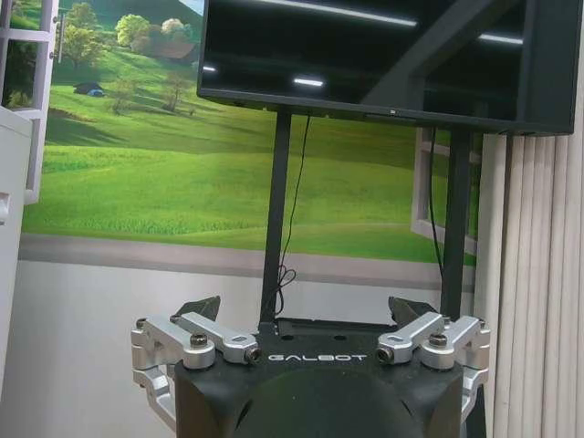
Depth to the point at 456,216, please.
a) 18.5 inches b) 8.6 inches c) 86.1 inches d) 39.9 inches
d
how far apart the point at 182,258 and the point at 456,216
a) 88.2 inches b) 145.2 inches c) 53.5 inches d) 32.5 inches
d
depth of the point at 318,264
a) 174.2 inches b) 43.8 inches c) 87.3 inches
b
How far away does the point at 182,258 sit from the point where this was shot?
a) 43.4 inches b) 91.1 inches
a
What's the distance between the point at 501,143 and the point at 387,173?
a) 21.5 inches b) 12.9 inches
b
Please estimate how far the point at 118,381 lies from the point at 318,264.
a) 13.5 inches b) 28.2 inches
b
